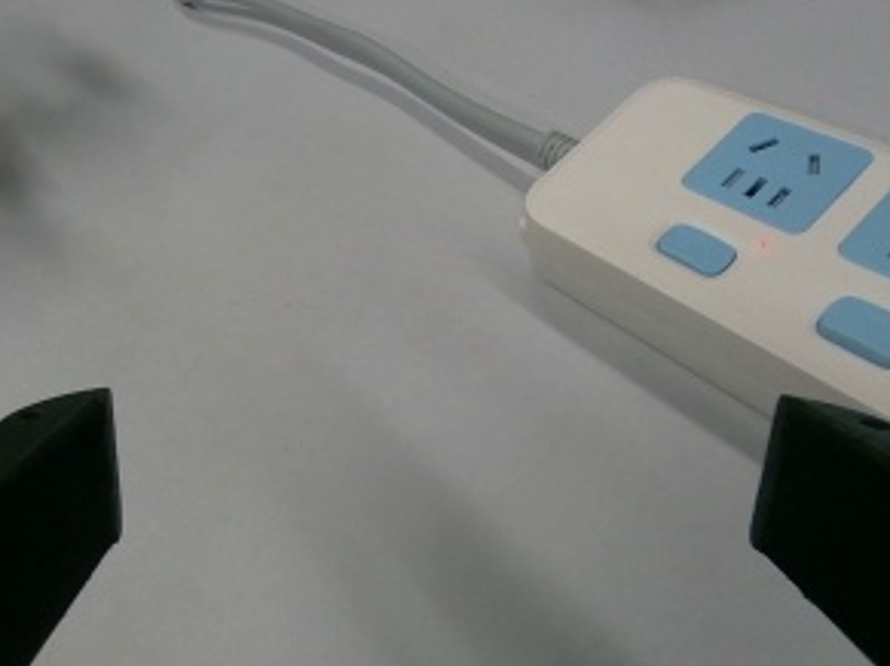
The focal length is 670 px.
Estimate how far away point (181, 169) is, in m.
0.297
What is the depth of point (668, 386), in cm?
18.1
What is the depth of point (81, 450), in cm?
8.2
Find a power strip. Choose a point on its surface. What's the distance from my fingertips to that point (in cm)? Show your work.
Where the fingertips would meet: pixel (418, 398), depth ≈ 11.2 cm
Power strip: pixel (793, 252), depth ≈ 16.1 cm
Ahead = object depth - fingertip depth = 16.1 - 11.2 = 4.9 cm
Right of the fingertips ≈ 9.5 cm
Down from the fingertips ≈ -3.3 cm
Total distance = √(ahead² + right² + down²) = √(4.9² + 9.5² + (-3.3)²) = 11.2 cm
